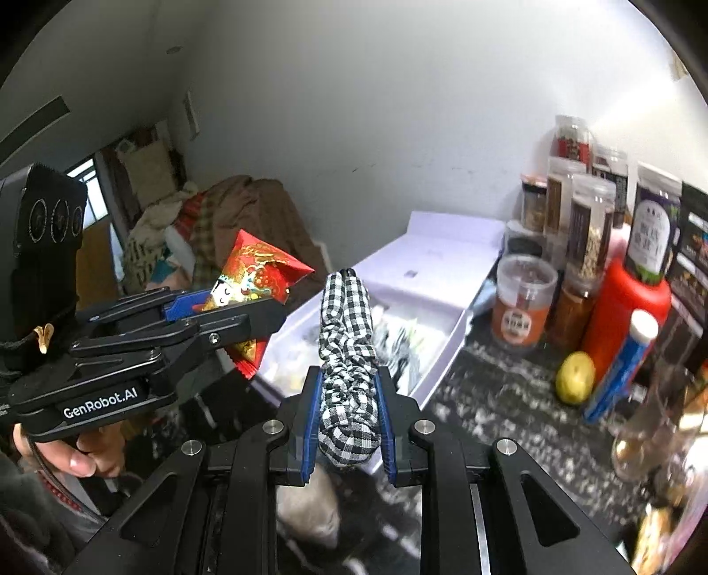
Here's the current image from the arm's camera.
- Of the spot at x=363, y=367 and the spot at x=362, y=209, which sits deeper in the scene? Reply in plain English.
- The spot at x=362, y=209 lies farther out.
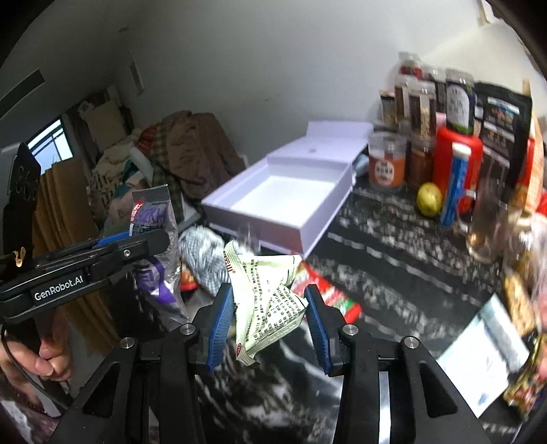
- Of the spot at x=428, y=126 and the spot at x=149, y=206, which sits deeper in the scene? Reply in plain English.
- The spot at x=428, y=126 lies farther out.
